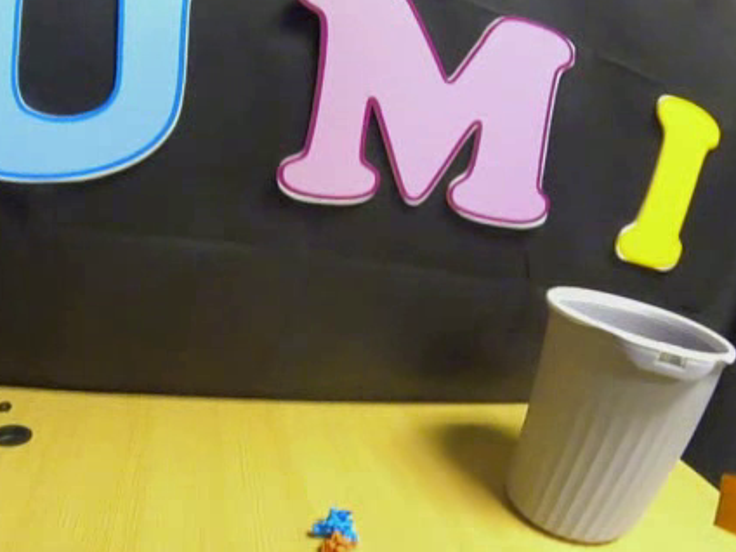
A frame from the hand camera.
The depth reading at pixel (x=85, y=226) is 22 inches.
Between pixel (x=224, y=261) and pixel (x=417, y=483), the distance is 14 inches.
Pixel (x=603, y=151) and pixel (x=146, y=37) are 23 inches apart.
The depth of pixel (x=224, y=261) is 24 inches.
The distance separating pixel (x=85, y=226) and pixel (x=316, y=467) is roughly 16 inches.
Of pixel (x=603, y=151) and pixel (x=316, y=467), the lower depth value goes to pixel (x=316, y=467).
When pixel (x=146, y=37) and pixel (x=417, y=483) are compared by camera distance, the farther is pixel (x=417, y=483).
